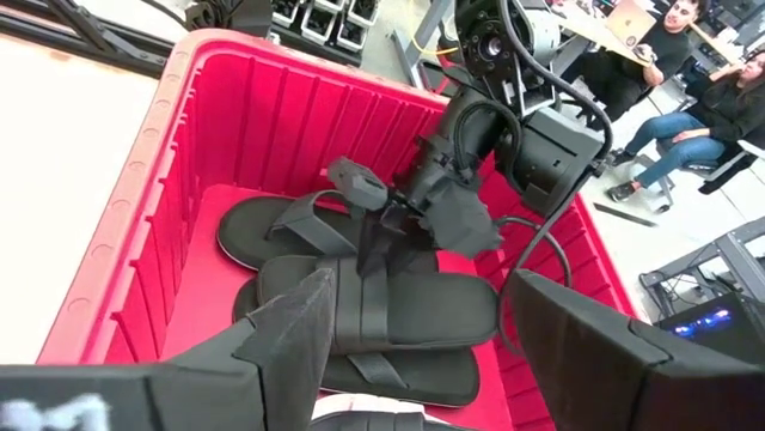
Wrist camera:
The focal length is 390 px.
the black slide at (271, 228) left or right of hand ... Left.
jaw tip to the arched strap at (299, 219) distance ... 34.8 cm.
remaining stroke from the fingertips to the black slide at (271, 228) ... 32.7 cm.
